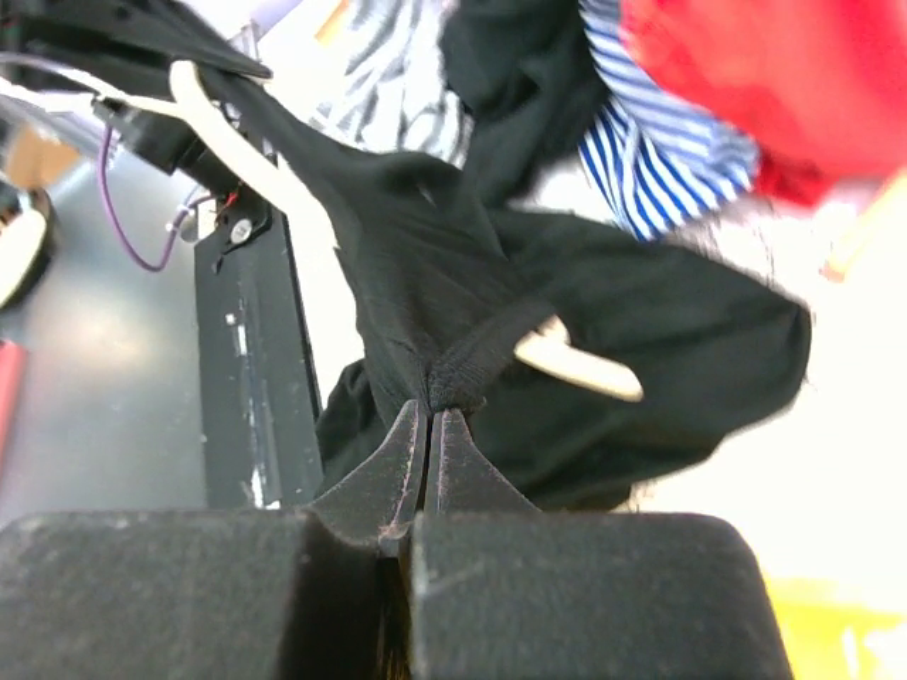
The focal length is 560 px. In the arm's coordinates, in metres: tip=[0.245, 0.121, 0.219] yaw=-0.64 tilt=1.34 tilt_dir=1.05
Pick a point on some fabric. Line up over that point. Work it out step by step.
Fabric: at (808, 74)
Spot straight below the gripper: (615, 512)
Error right in the picture ≈ 0.122 m
Error up in the picture ≈ 0.128 m
Picture right, in the arm's axes = (cos(yaw), sin(yaw)) = (cos(-0.64), sin(-0.64)) = (0.802, -0.597)
Picture up, in the arm's axes = (-sin(yaw), cos(yaw)) = (0.597, 0.802)
Move = error right × picture right + error up × picture up = 0.122 × (0.802, -0.597) + 0.128 × (0.597, 0.802) = (0.174, 0.030) m
Goal = tip + move = (0.245, 0.121) + (0.174, 0.030) = (0.419, 0.151) m
Distance to move = √(0.174² + 0.030²) = 0.177 m
Lined up to begin with (within 0.02 m)? 0.177 ≥ 0.02, so no
